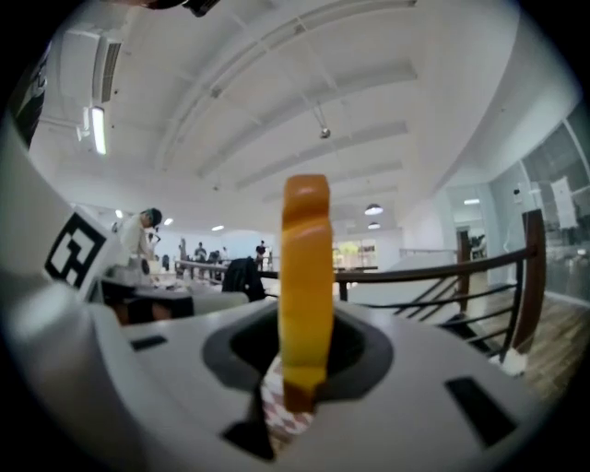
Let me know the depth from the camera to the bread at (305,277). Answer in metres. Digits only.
0.062
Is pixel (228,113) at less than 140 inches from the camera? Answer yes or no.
Yes.
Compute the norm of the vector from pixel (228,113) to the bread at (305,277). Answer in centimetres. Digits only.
305.4
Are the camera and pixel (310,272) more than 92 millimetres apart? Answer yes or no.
No.
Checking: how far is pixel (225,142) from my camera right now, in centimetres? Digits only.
255.4
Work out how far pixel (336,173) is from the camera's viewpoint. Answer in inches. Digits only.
159.9
